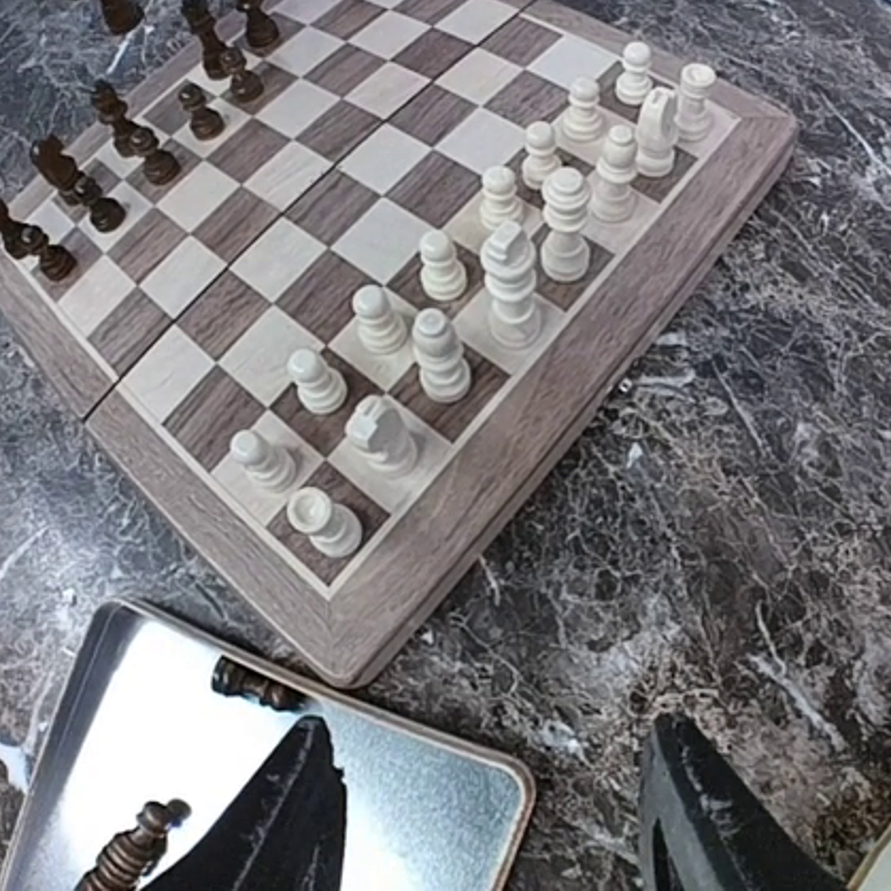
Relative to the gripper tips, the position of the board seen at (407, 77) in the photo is higher.
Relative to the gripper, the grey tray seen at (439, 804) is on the left.
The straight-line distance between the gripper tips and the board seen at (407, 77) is 291 mm.
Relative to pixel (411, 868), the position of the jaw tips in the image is higher.
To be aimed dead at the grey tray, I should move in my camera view down.
